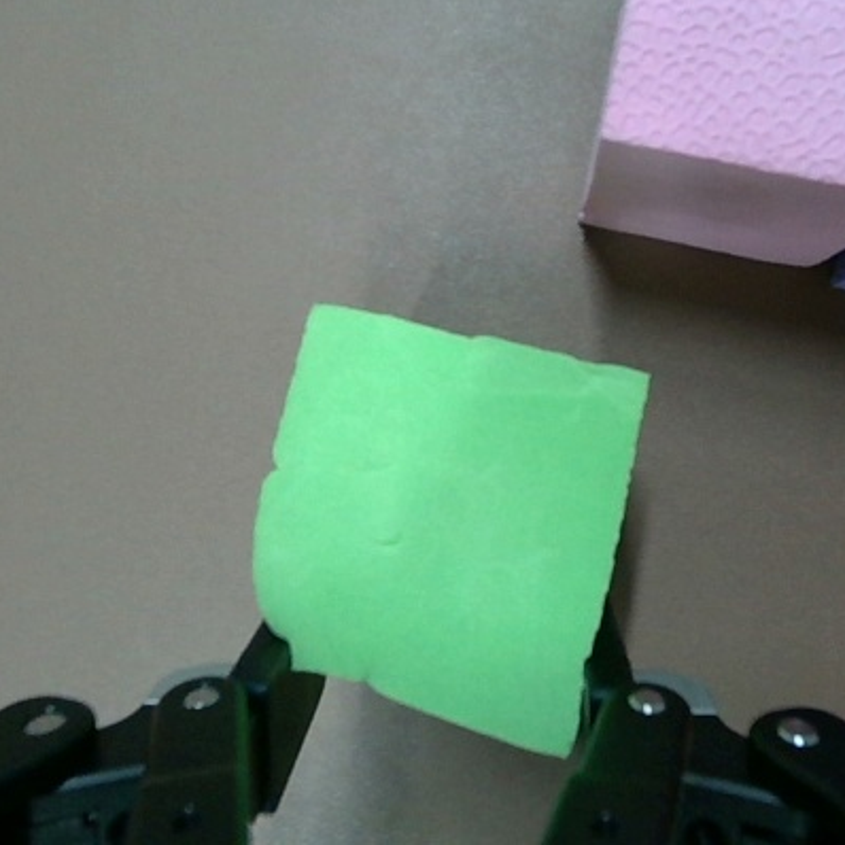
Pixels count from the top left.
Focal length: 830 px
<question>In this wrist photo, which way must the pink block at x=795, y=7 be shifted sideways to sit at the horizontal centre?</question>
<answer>left</answer>
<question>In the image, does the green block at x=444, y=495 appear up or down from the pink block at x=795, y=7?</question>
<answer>down</answer>
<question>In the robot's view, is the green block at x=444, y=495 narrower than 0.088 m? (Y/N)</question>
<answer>Y</answer>
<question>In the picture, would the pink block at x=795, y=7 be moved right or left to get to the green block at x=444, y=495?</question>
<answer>left</answer>
